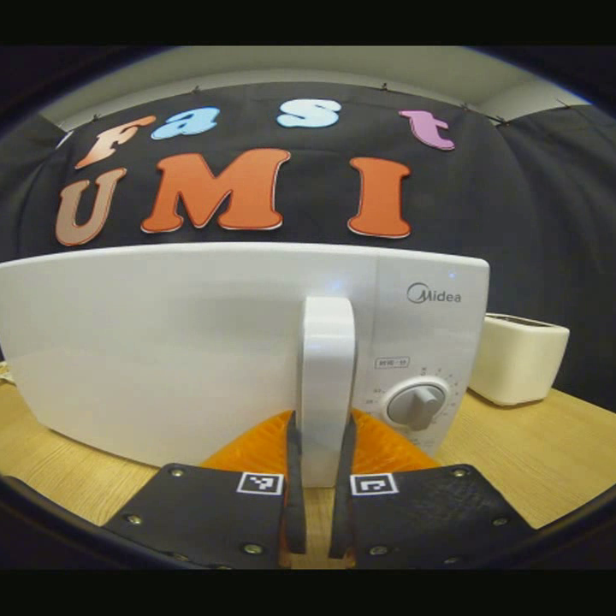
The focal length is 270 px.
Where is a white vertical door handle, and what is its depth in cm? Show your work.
Location: (328, 359)
Edge pixels: (298, 390), (351, 394)
Size in the image = √((351 - 298)² + (394 - 390)²) = 53 px
Actual size ≈ 2.4 cm
Depth = focal length × actual size / size in the image = 270 × 2.4 / 53 = 12.2 cm
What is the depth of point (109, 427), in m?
0.16
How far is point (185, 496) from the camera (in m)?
0.06
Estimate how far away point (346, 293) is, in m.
0.14
